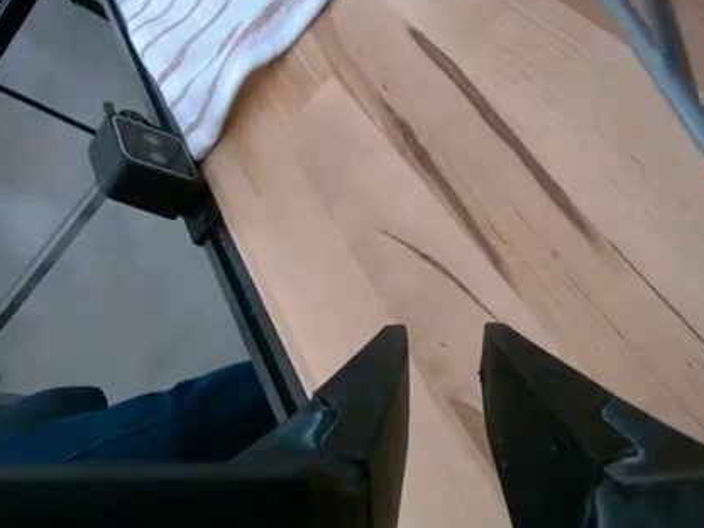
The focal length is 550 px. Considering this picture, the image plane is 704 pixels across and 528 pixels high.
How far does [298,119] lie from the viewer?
11.33 inches

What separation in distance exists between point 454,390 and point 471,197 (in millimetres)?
74

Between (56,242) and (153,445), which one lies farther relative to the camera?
(56,242)

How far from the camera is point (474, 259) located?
0.205 m

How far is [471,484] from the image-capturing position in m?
0.185

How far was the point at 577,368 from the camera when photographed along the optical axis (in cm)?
17.2

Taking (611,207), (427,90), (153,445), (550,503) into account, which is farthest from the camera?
(153,445)

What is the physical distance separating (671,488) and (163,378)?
153.5 centimetres

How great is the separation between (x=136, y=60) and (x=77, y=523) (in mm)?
447

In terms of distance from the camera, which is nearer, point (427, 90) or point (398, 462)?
point (398, 462)

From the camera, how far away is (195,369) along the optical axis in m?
1.392

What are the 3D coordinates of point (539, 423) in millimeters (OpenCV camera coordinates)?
(27, 23, 78)

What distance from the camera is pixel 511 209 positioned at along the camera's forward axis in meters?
0.200

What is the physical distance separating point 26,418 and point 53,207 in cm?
159.0

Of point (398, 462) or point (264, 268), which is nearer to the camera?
point (398, 462)

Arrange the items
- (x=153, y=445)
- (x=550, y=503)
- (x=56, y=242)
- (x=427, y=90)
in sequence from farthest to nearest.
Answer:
1. (x=56, y=242)
2. (x=153, y=445)
3. (x=427, y=90)
4. (x=550, y=503)

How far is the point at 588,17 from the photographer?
0.197 metres

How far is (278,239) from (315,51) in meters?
0.104

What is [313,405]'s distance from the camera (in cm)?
7.0

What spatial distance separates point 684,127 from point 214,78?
0.264m

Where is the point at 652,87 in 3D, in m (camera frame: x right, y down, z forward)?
(0.102, -0.060, 0.177)

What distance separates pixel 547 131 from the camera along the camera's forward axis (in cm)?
19.8

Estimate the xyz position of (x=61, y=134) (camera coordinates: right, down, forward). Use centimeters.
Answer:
(-115.0, -51.8, 227.2)
